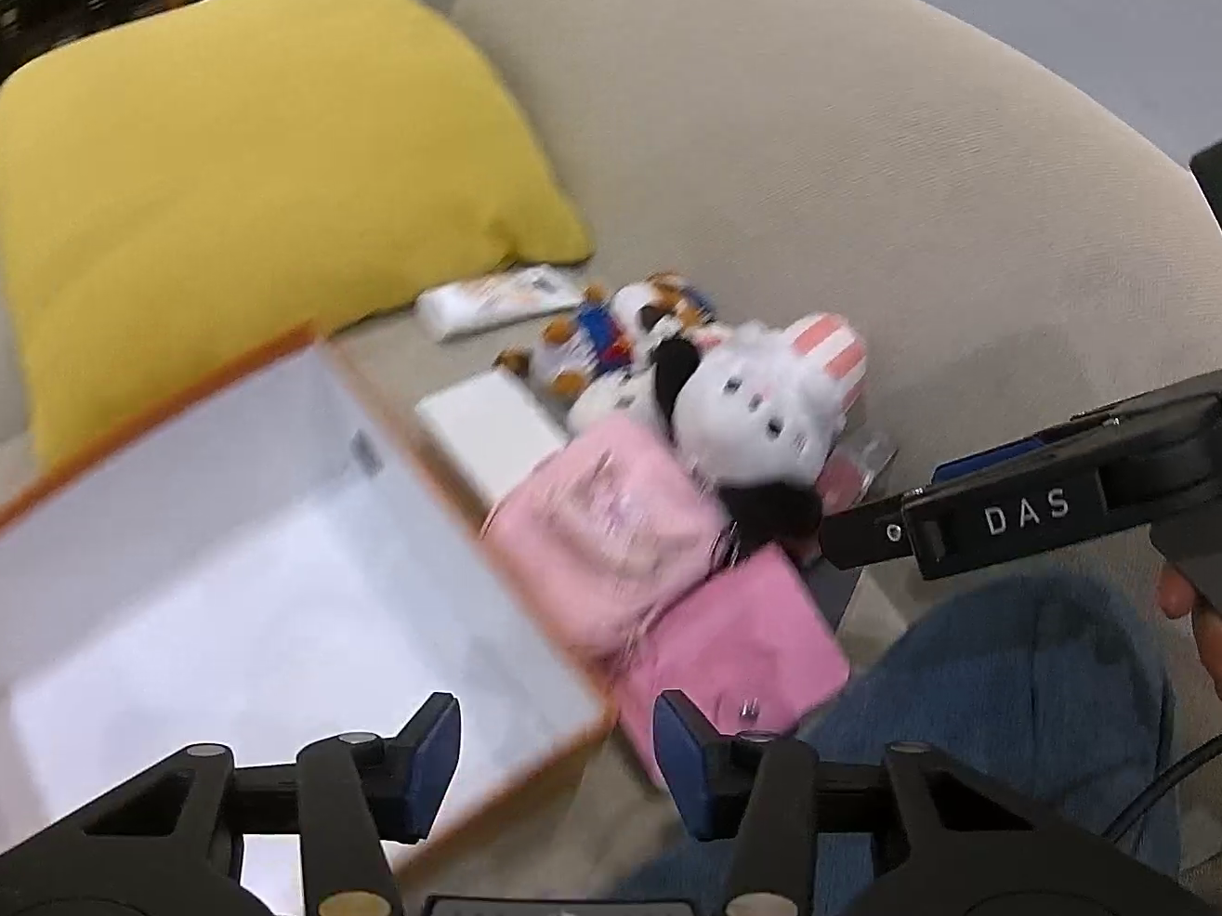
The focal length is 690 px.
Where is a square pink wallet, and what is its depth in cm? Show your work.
Location: (733, 657)
Endpoints: (621, 726), (820, 614)
Size in the image = √((820 − 621)² + (726 − 614)²) = 228 px
True size ≈ 10.5 cm
Distance from the camera = focal length × true size / size in the image = 690 × 10.5 / 228 = 31.8 cm
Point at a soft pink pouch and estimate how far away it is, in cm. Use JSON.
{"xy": [603, 527], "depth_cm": 29.0}
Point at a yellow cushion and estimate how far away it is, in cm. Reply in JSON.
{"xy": [259, 183], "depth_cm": 34.1}
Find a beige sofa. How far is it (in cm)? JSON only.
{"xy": [835, 155], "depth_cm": 30.1}
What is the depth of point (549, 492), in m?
0.286
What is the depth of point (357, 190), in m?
0.376
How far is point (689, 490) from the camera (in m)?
0.310
